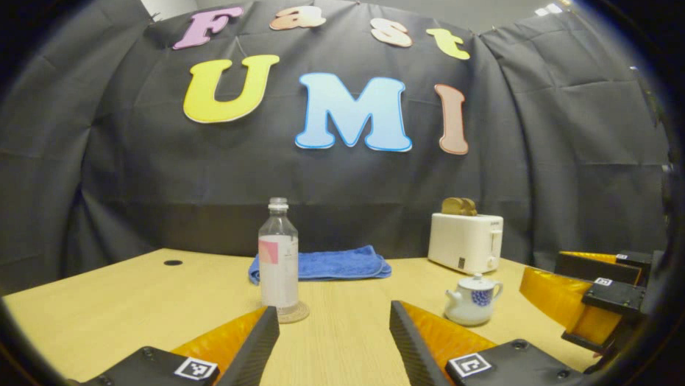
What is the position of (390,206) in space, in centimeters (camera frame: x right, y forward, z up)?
(15.3, 73.7, -4.8)

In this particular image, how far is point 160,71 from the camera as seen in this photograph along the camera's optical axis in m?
0.640

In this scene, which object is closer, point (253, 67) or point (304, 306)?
point (304, 306)

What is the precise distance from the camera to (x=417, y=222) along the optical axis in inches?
29.58

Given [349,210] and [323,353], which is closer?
[323,353]

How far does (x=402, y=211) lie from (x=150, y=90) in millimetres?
1117

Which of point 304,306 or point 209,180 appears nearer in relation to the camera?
point 304,306

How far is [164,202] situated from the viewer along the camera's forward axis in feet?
2.087

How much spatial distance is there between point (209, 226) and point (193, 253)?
13.5 centimetres

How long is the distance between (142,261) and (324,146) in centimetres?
71.7

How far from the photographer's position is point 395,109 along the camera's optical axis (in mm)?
755

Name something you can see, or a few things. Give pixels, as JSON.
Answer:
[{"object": "water bottle", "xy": [279, 260]}]

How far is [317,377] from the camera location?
0.600ft

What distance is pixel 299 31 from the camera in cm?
74.5

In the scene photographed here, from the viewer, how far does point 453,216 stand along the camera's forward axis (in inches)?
24.36

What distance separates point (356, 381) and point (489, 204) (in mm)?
862

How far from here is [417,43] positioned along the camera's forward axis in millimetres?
817

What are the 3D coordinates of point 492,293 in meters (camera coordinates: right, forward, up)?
(0.232, 0.274, -0.168)
